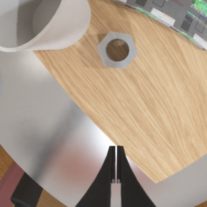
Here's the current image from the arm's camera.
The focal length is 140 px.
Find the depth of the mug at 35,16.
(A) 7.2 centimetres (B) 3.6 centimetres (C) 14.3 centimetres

C

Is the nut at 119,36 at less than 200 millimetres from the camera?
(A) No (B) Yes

B

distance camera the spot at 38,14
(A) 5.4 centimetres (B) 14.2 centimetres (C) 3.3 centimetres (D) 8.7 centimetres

B

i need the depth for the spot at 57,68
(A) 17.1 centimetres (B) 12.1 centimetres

A

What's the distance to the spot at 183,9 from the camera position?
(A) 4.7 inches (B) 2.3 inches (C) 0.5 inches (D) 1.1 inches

A

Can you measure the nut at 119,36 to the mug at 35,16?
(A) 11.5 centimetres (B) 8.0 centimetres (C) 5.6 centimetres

A

